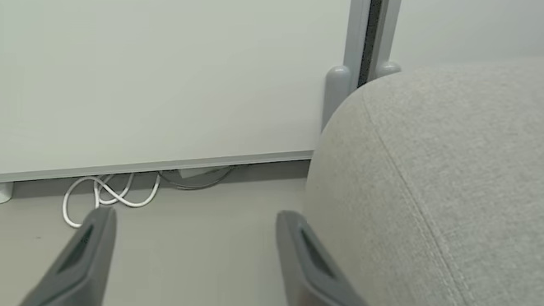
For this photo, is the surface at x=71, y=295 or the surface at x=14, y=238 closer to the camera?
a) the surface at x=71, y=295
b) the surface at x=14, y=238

a

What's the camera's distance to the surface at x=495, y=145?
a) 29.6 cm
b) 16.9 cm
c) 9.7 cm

a

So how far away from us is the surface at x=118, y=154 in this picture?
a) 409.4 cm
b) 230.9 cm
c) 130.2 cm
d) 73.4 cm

d

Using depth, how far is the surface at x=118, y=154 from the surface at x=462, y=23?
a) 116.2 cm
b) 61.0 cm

b

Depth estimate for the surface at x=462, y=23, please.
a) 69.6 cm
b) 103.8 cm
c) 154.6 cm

a

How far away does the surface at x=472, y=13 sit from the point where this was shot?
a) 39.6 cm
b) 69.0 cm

b

